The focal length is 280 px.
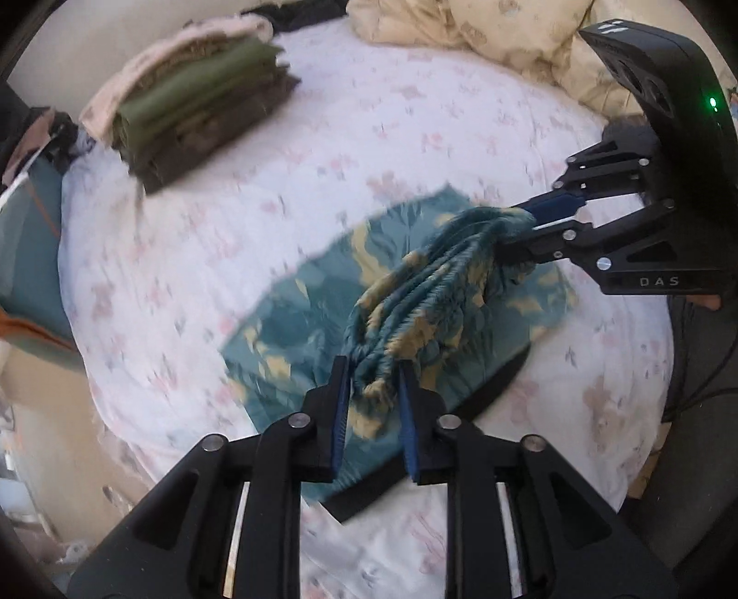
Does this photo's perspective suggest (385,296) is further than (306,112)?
No

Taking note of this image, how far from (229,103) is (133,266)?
28.1 cm

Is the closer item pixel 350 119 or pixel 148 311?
pixel 148 311

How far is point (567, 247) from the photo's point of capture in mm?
110

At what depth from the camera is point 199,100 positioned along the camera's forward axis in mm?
276

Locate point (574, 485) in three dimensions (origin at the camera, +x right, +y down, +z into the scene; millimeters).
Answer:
(50, 47, 44)

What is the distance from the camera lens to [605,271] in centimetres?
8.8

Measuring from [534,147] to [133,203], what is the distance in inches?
25.90

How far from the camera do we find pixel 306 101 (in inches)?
16.43

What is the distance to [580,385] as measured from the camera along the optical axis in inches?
8.34

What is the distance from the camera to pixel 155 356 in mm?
251

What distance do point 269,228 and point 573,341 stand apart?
1.173 feet

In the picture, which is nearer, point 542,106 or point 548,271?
point 548,271

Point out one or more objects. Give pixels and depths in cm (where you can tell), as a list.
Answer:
- gathered elastic waistband [433,284]: 13.3 cm
- flat black board [488,383]: 21.0 cm
- white floral sheet [230,239]: 31.0 cm
- pants [294,332]
- cream quilt [497,32]

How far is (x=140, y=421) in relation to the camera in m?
0.213

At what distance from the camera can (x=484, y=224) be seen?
0.145 meters

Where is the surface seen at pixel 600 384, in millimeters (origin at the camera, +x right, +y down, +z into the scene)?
(234, 90, 208)

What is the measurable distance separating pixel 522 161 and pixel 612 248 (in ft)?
1.035
